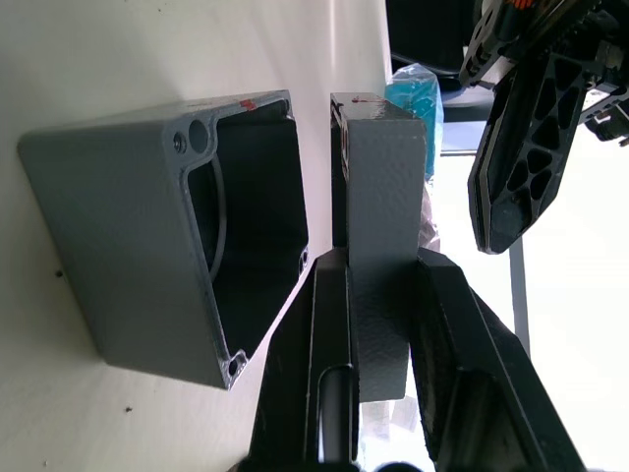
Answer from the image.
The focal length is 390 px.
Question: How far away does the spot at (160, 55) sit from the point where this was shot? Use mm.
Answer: Roughly 129 mm.

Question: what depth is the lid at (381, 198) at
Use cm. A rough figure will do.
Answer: Roughly 8 cm.

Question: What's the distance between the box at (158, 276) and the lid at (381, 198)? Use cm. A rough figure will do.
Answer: Roughly 6 cm.

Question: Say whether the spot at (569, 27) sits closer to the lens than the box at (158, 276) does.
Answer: No.

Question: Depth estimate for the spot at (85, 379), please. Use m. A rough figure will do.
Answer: Roughly 0.10 m.

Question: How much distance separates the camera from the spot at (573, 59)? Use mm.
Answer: Roughly 137 mm.

